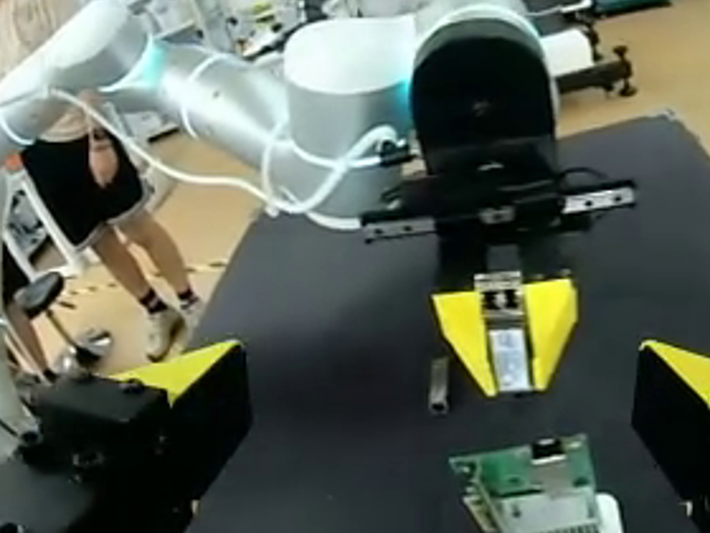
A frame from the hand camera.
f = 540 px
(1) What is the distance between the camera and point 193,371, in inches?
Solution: 4.0 in
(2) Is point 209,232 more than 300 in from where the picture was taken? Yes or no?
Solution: no
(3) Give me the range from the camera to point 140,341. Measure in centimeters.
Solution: 219.7 cm
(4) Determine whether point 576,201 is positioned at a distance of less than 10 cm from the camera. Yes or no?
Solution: no
